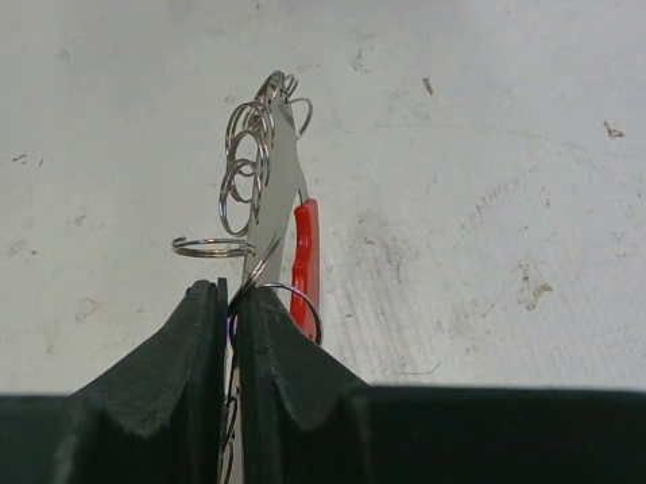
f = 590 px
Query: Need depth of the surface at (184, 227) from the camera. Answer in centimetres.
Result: approx. 29.5 centimetres
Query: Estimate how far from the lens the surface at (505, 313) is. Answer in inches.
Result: approx. 10.4 inches
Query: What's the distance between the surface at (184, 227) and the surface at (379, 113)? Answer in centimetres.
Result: approx. 12.1 centimetres
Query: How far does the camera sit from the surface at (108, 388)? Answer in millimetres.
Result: approx. 77 millimetres
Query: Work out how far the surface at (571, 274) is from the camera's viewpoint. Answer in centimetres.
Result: approx. 27.1 centimetres
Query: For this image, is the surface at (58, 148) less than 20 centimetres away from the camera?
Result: no
